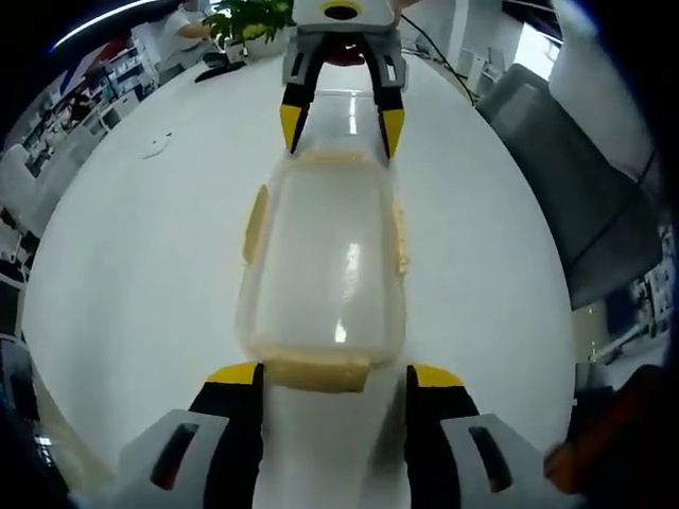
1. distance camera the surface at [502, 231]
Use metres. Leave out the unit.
0.180
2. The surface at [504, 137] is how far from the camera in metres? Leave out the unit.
0.308
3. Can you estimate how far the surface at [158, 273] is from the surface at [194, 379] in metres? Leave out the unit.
0.101
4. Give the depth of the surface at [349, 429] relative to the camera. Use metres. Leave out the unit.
0.114
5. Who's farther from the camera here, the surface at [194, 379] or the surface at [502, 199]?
surface at [502, 199]
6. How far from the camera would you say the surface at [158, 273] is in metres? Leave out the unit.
0.157
